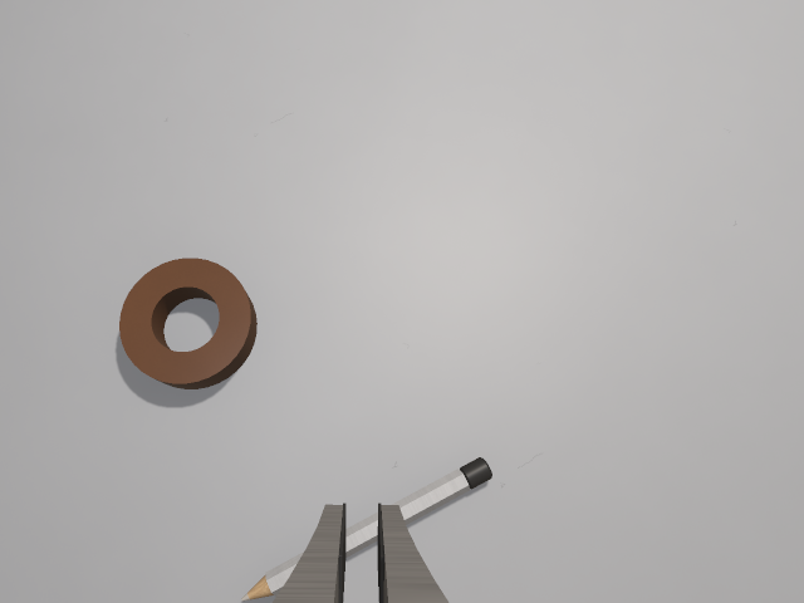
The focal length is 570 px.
What's the gripper-frame vertical offset between the gripper's line and the roll of tape at (163, 299)? 5.3 cm up
The roll of tape at (163, 299) — how far ahead of the fingertips along the approach axis? Around 12.6 cm
How far up or down in the gripper frame must the TCP shift to be aligned with the surface at (111, 143)? 13.6 cm up
How far ahead of the fingertips, in the direction they point, is the pencil at (368, 525)? Around 9.4 cm
To reach the surface at (731, 5), how far do I go left or right, up or down, forward or back? 22.9 cm right, 22.8 cm up, 21.9 cm forward
